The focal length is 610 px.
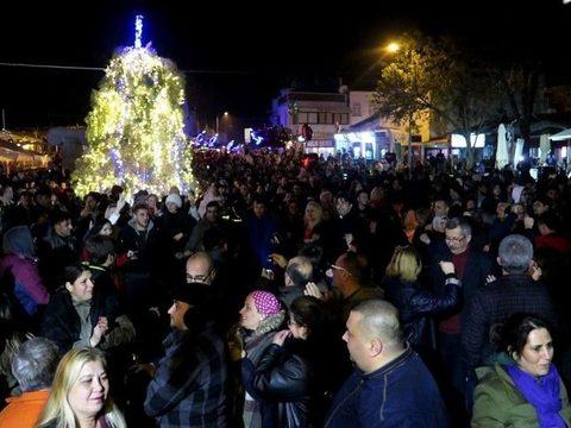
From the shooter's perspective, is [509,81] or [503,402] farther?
[509,81]

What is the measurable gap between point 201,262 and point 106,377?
215 cm

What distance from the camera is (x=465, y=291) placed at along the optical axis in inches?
219

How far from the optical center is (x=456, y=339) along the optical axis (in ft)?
18.4

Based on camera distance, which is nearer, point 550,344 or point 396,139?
point 550,344

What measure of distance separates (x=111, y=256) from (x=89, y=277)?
1.25m

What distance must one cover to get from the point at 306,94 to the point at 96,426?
6395 centimetres

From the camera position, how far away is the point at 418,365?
3020 millimetres

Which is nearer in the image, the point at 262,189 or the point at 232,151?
the point at 262,189

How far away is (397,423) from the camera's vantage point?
2828 mm

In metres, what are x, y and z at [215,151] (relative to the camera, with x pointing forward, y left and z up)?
(45.94, 5.25, 4.71)

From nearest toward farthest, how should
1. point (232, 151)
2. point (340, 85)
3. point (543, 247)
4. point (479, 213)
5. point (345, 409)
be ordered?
point (345, 409)
point (543, 247)
point (479, 213)
point (232, 151)
point (340, 85)

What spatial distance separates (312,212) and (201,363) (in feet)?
18.9

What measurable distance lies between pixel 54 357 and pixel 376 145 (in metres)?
42.4

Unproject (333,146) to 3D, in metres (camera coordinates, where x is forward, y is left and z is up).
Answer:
(54.12, -4.28, 5.97)

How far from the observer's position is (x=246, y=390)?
3.74 m

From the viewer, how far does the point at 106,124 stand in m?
16.2

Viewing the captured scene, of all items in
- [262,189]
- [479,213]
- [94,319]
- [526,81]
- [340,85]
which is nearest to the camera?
[94,319]

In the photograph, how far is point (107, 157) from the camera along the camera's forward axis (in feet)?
53.3

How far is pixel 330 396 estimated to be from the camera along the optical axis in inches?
191

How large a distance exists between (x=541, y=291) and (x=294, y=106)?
5658 cm

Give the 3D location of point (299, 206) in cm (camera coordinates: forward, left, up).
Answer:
(1258, -28, 16)

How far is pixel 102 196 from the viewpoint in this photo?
11281mm
